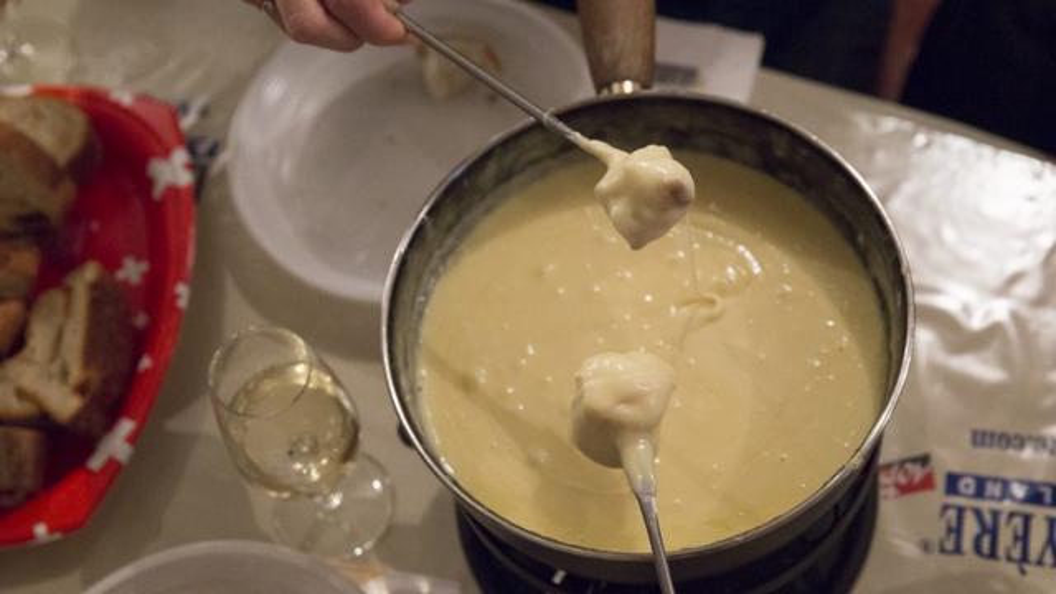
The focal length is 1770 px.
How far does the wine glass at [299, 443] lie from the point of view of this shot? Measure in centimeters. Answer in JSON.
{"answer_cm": 83.4}

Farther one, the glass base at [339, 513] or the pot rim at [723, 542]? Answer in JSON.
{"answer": "glass base"}

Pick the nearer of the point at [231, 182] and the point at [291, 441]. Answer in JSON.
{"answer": "point at [291, 441]"}

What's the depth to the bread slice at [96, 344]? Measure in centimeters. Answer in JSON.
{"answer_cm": 90.1}

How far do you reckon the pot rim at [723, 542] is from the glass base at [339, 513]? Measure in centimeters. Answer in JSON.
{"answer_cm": 26.8}

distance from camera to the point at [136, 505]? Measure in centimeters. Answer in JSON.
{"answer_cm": 89.6}

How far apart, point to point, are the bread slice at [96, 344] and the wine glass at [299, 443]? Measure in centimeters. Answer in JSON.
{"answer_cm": 13.8}

